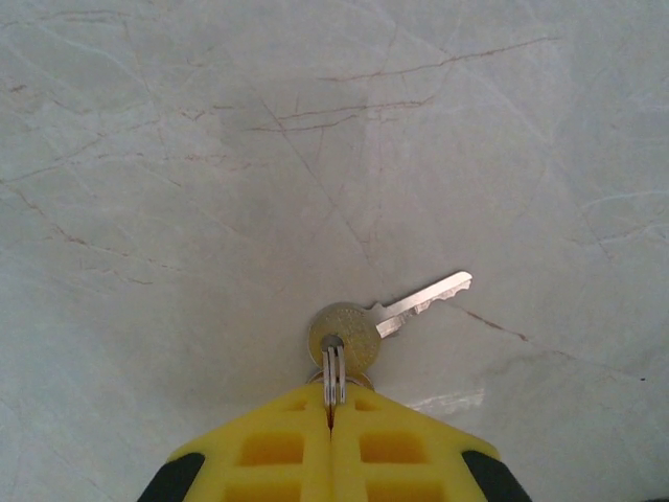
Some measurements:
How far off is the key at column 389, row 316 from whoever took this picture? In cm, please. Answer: 9.3 centimeters.
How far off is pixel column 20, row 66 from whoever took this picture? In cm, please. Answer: 7.4 centimeters.
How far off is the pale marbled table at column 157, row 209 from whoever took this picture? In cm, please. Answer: 8.3 centimeters.
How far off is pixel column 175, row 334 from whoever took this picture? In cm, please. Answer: 9.0 centimeters.
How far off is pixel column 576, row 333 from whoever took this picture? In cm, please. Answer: 9.9 centimeters.
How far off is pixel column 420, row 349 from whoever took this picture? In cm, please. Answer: 9.6 centimeters.
